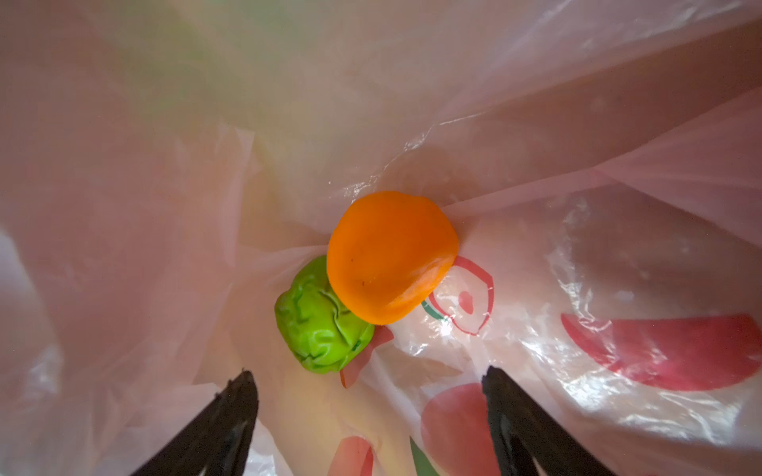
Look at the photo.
distance camera the green fruit at (322,317)
Use meters. Leave out the unit.
0.16
How should I move — left/right, up/down — so the gripper aims at the bag at (578,165) (meters)?
right 0.10, up 0.06
Need the left-right offset of the green fruit at (322,317) wrt the fingertips. Use meters.
left 0.03
What's the distance from my viewpoint to the bag at (578,165) (meters)? Leave out the unit.
0.13
